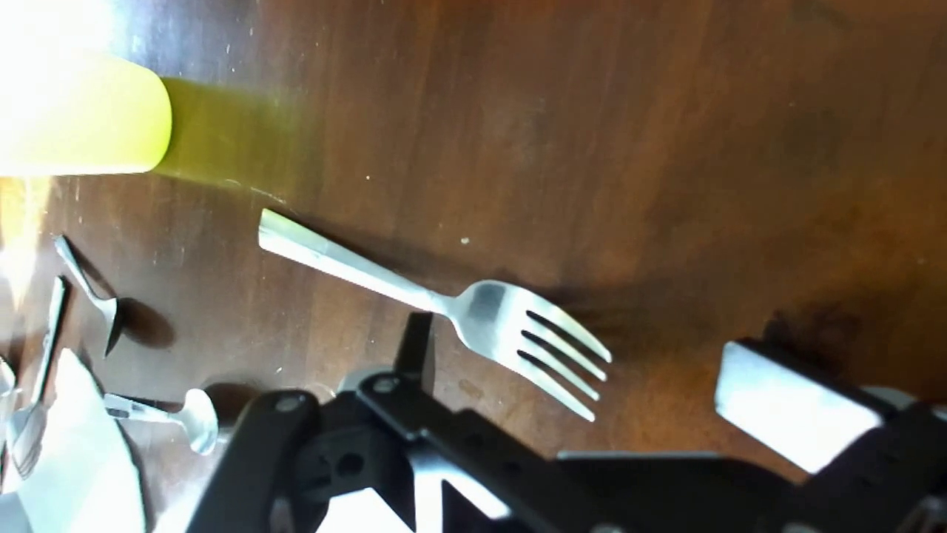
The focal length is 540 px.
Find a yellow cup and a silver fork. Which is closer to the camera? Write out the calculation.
Yellow cup: at (83, 101), depth ≈ 26.1 cm
Silver fork: at (491, 312), depth ≈ 18.8 cm
Depths: 18.8 < 26.1
Closer: silver fork
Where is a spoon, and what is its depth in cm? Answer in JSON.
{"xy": [195, 417], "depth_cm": 29.4}
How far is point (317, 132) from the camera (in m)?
0.235
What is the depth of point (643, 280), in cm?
15.9
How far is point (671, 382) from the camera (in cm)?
15.7
